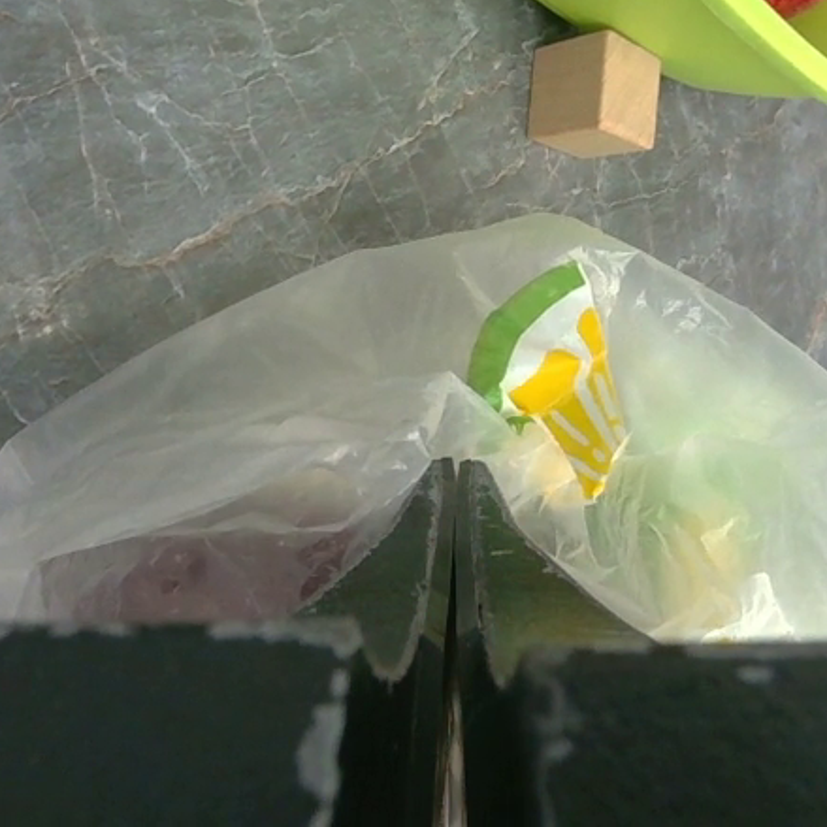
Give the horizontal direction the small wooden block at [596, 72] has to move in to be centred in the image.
left
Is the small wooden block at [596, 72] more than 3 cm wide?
yes
